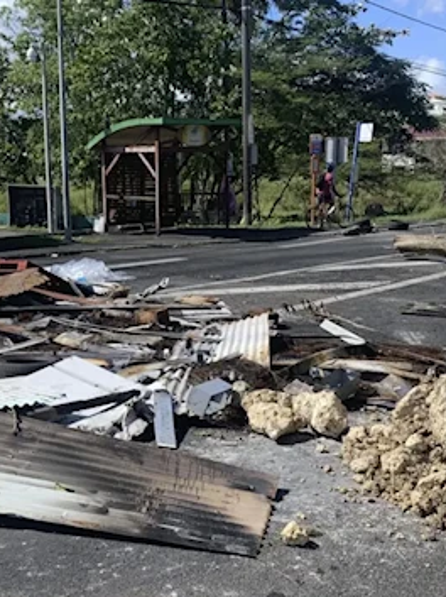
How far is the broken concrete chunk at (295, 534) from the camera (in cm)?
409.0
